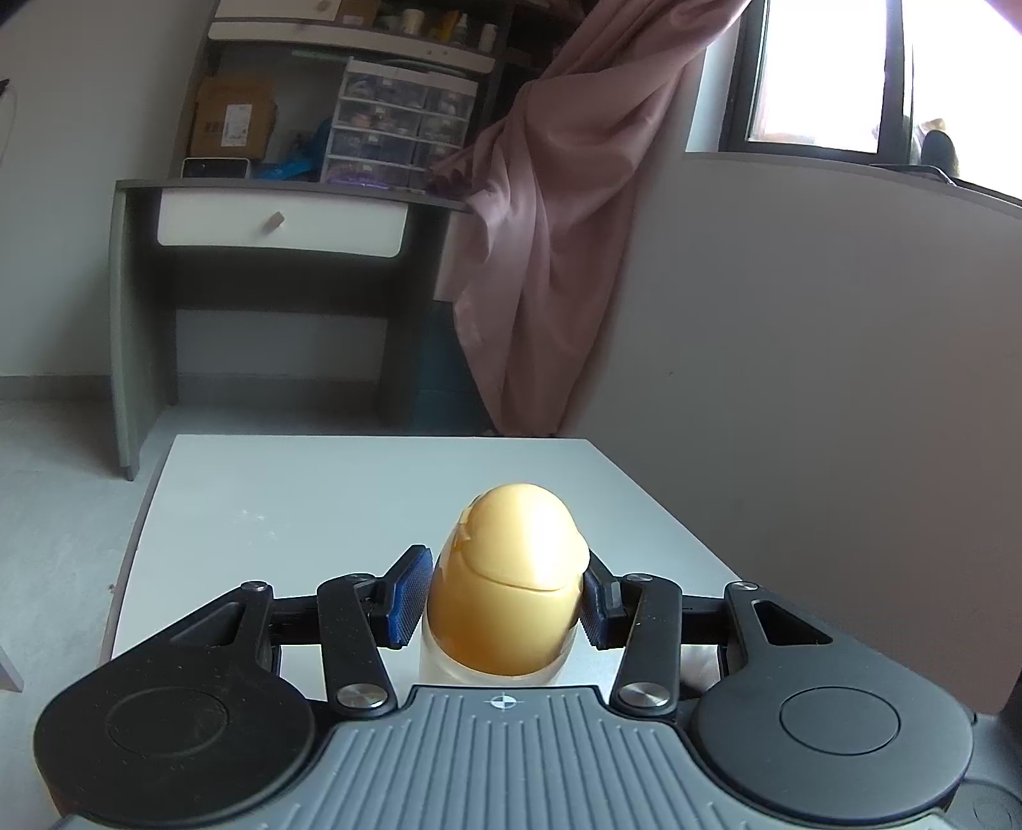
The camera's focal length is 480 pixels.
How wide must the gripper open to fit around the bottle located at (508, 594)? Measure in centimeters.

3.6cm

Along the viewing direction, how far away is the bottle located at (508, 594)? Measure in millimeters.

106mm

